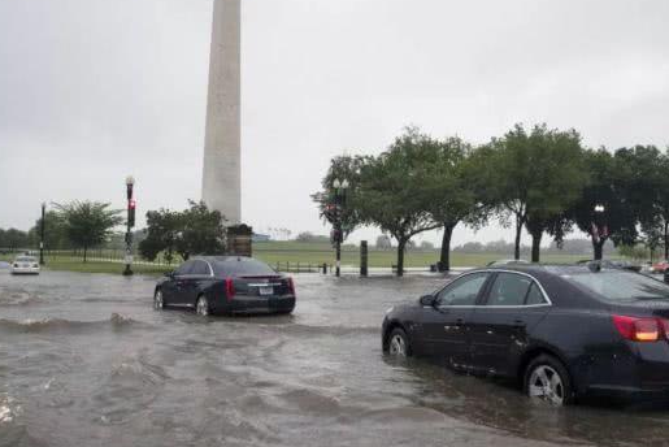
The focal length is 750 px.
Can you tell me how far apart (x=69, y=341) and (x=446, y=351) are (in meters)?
6.38

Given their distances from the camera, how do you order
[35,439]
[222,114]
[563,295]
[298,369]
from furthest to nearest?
[222,114]
[298,369]
[563,295]
[35,439]

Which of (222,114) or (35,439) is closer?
(35,439)

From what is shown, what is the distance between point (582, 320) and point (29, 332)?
9971mm

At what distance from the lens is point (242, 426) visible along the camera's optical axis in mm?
6309

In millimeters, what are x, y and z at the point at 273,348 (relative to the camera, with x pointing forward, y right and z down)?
(11363, -917, 1888)

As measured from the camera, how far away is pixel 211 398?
7.48 metres

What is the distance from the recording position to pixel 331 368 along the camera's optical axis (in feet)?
31.0

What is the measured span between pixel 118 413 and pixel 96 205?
71.2 m

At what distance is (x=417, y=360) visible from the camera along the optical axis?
9288 millimetres

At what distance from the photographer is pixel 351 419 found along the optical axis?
260 inches

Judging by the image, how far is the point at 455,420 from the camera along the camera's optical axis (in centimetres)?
648

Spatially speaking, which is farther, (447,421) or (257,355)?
(257,355)

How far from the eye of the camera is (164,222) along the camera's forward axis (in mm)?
47579

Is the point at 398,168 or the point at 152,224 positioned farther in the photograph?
the point at 398,168

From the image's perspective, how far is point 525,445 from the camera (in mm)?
5653

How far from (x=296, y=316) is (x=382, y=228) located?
39.5 m

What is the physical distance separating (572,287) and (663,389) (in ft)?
4.08

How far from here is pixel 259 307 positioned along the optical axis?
16.9 meters

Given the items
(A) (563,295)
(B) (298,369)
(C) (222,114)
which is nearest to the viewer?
(A) (563,295)

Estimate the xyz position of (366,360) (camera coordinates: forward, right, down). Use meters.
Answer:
(9.99, 0.43, 1.82)

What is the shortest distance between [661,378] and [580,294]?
1.06m

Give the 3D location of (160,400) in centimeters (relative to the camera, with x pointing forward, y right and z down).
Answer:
(736, -168, 172)
